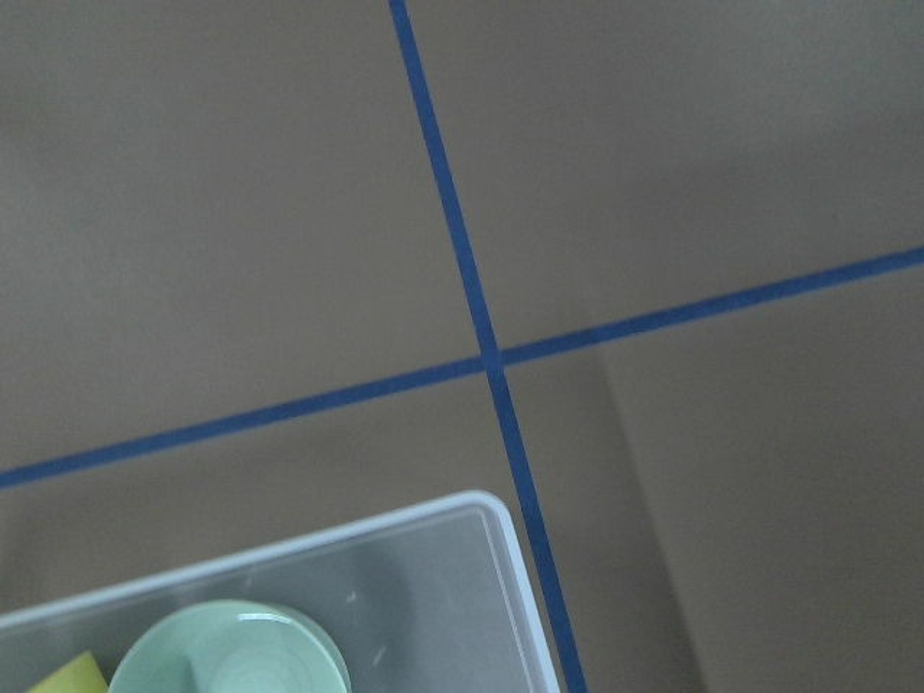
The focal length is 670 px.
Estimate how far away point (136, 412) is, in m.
0.38
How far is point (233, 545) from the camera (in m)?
0.37
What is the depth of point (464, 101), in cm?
39.5
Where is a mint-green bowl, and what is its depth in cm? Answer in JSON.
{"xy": [223, 646], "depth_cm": 35.5}
